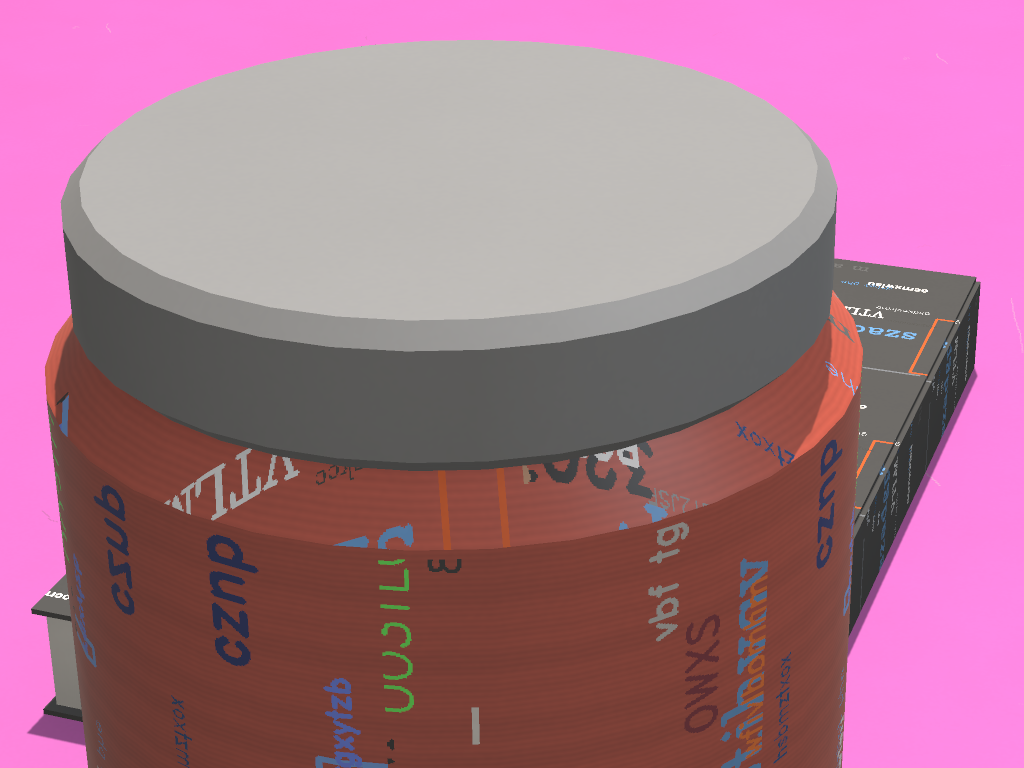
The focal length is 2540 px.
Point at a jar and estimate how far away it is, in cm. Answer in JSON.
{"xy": [457, 419], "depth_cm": 22.3}
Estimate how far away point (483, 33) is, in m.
0.745
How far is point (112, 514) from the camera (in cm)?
24.0
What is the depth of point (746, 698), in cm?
24.5
